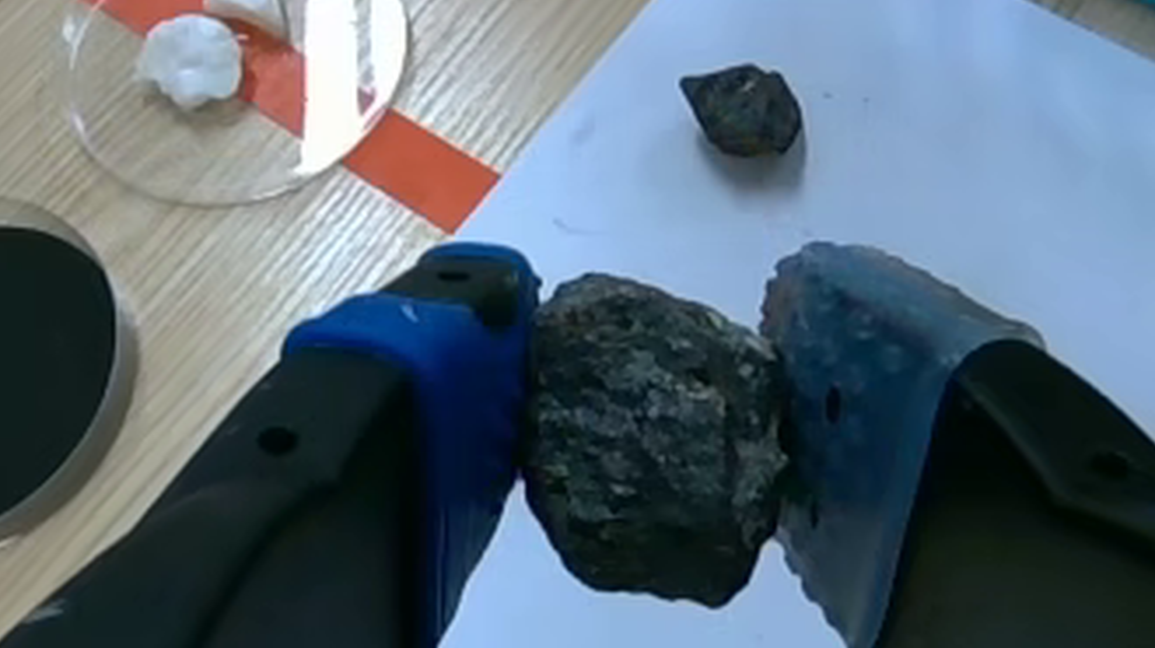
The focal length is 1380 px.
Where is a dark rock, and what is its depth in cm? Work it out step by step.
Pixel: (649, 436)
Endpoints: (632, 590), (674, 299)
Size in the image = √((674 - 632)² + (590 - 299)²) = 294 px
Real size ≈ 2.8 cm
Distance = focal length × real size / size in the image = 1380 × 2.8 / 294 = 13.1 cm
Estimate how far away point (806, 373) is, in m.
0.130
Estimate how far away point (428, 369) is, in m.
0.111
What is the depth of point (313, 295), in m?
0.324
